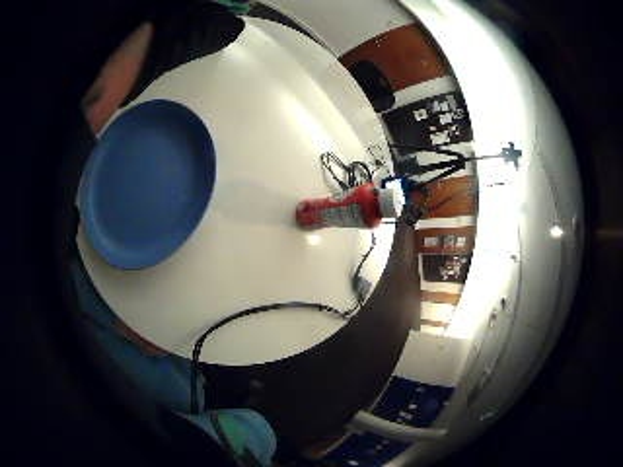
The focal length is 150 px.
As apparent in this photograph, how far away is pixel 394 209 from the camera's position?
17.9 cm

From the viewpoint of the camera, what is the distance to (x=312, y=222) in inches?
11.50

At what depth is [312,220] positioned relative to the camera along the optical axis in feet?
0.945
